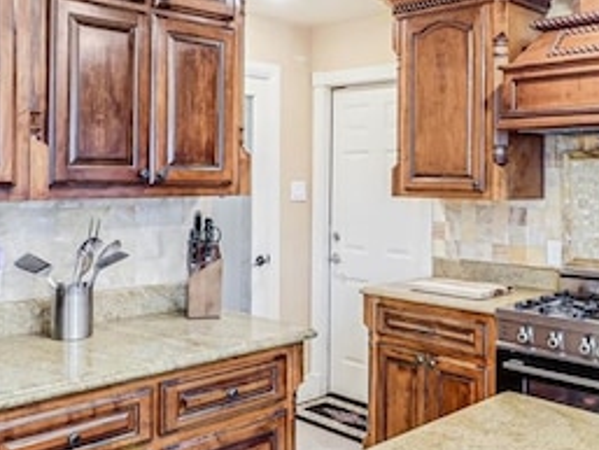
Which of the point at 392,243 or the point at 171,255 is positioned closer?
the point at 171,255

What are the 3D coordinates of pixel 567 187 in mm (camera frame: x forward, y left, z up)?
(3474, -1280, 180)

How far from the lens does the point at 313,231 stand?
15.7 ft

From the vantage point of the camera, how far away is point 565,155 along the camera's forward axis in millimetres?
3475

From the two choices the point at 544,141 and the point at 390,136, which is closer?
the point at 544,141

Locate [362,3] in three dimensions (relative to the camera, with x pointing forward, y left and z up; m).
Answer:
(4.11, -0.36, 1.24)

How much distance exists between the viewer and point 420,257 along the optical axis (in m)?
4.24

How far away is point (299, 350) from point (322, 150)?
89.8 inches

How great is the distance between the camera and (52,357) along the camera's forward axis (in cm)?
228

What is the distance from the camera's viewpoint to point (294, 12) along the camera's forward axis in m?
4.36

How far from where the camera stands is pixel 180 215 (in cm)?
306

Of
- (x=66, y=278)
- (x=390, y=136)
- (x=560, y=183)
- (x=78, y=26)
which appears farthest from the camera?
(x=390, y=136)

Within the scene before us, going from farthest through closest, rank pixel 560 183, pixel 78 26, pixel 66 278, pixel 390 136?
pixel 390 136 > pixel 560 183 > pixel 66 278 > pixel 78 26

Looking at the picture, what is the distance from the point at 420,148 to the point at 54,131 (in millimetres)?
1875

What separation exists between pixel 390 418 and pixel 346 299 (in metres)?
1.21

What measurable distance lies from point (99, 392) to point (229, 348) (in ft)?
1.48

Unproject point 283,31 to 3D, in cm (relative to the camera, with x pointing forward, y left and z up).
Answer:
(456, 9, 119)

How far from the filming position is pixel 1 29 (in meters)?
2.13

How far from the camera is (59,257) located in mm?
2721

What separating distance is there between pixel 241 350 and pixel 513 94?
5.59 ft

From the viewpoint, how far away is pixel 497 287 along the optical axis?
360 centimetres

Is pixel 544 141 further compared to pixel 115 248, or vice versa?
pixel 544 141

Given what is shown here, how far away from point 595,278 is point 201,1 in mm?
2109
